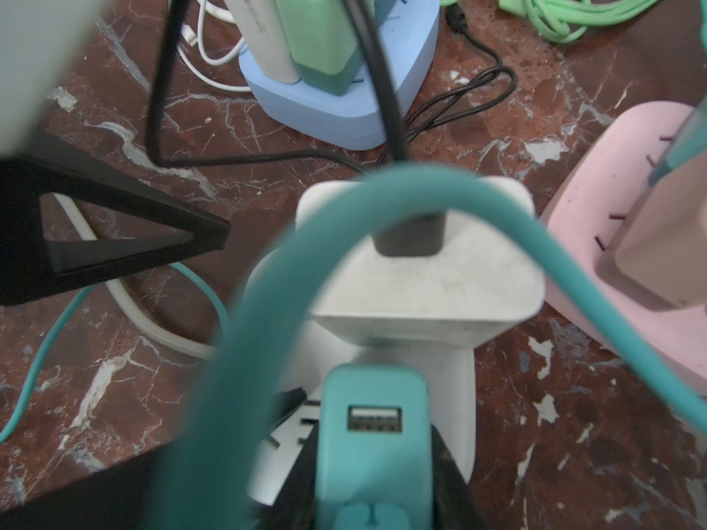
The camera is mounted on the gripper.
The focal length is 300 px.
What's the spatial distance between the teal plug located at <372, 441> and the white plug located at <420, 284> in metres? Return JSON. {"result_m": 0.034}
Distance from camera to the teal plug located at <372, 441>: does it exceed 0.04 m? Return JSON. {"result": true}
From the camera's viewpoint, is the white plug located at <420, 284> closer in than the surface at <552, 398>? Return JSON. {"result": true}
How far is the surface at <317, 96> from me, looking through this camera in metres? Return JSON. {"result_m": 0.155}
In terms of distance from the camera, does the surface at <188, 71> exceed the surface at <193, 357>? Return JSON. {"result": true}
